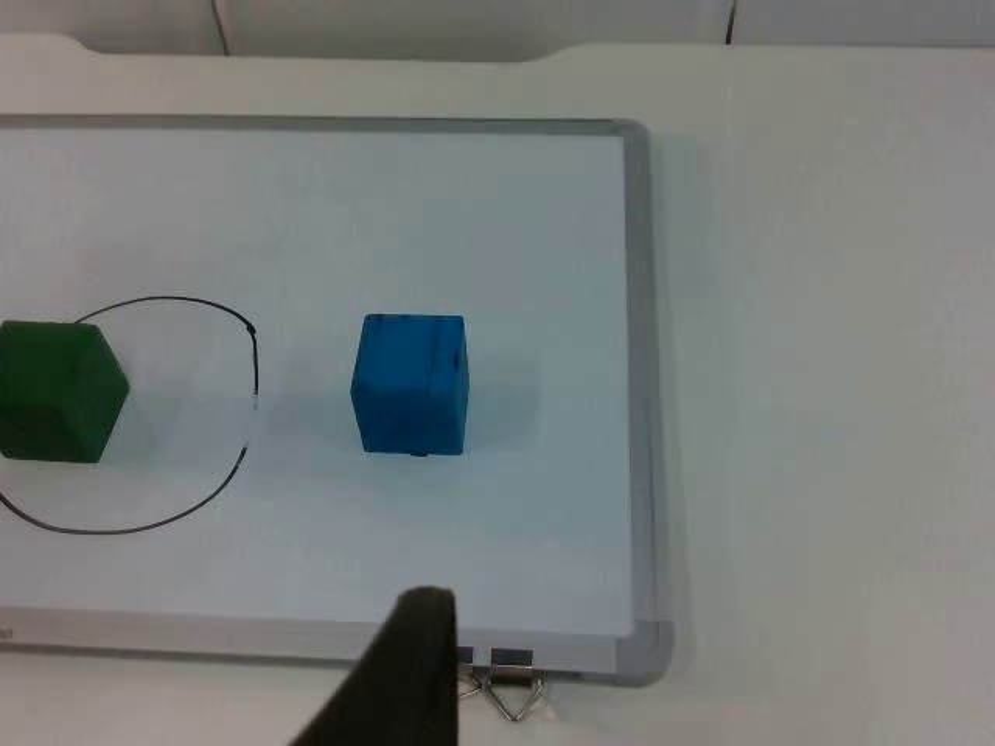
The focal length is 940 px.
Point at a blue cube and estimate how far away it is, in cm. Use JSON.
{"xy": [412, 384], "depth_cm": 43.0}
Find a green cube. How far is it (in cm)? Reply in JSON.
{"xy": [61, 390], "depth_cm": 44.2}
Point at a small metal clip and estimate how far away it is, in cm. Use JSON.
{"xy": [506, 684], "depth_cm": 39.9}
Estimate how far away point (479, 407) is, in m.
0.487
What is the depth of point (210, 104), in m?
0.685
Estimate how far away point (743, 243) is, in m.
0.564
